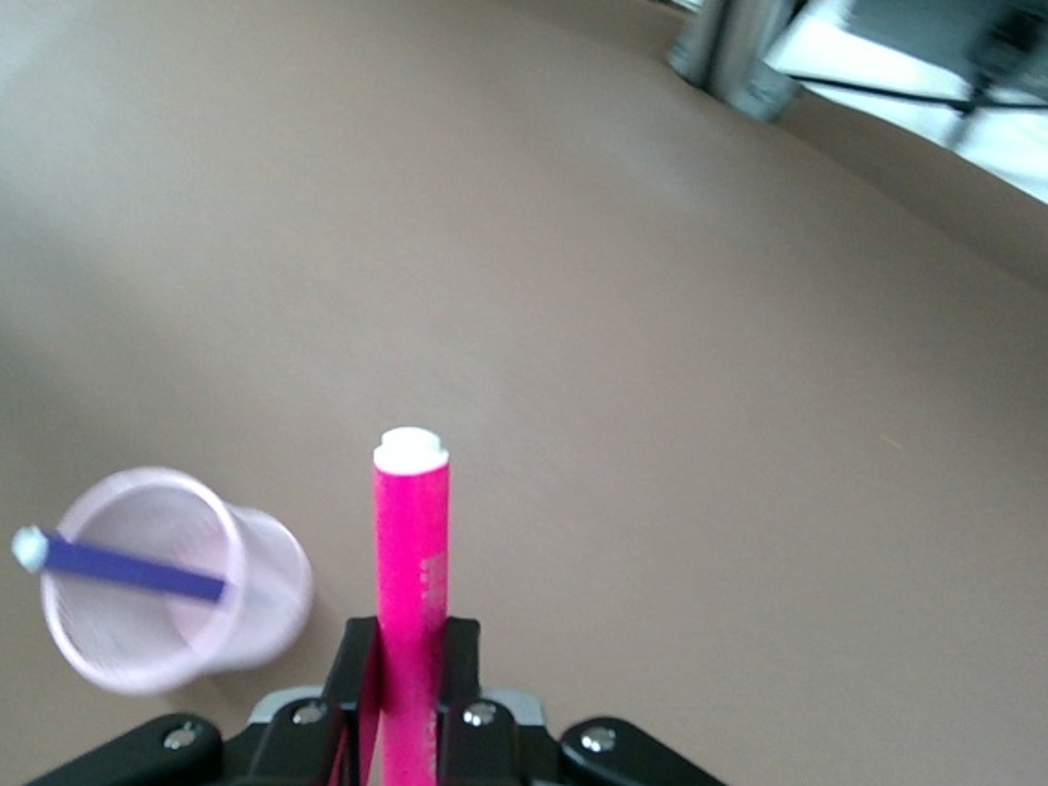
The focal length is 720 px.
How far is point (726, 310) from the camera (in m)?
0.41
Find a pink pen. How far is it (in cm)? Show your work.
Location: (413, 606)
Edge pixels: (380, 636), (442, 636)
Size in the image = 442 - 380 = 62 px
Real size ≈ 1.3 cm
Distance from the camera = focal length · real size / size in the image = 720 · 1.3 / 62 = 15.1 cm
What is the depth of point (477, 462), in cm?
39.7
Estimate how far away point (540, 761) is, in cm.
11.3
